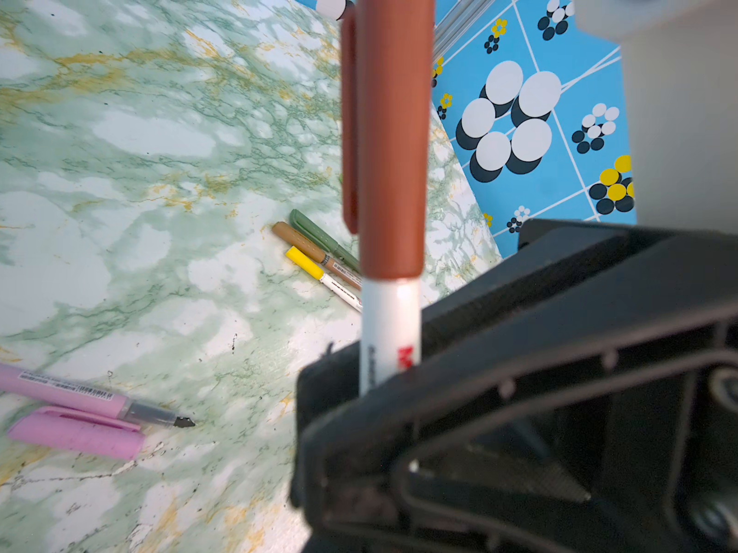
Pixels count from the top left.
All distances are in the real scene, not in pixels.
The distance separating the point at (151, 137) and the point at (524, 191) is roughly 0.63 m.
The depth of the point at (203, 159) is 0.29 m.
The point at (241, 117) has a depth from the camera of 0.33 m.
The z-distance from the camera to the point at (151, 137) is 0.26 m.
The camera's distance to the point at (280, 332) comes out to 0.28 m.
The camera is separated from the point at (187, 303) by 0.24 m.
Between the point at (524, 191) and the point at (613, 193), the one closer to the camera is the point at (613, 193).
